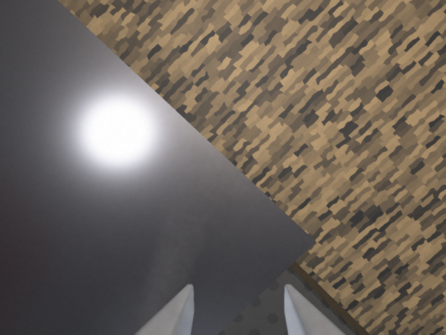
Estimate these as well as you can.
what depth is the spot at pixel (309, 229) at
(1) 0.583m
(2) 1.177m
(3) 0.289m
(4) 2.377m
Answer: (2) 1.177m
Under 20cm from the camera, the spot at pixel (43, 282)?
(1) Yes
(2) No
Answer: (2) No
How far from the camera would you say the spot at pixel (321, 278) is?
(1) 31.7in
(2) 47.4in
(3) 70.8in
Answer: (2) 47.4in
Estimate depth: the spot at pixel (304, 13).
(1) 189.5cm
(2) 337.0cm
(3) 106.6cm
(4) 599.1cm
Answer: (3) 106.6cm
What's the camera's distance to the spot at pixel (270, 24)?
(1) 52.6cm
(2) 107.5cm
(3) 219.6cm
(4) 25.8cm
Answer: (2) 107.5cm
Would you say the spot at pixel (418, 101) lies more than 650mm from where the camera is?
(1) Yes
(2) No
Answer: (1) Yes
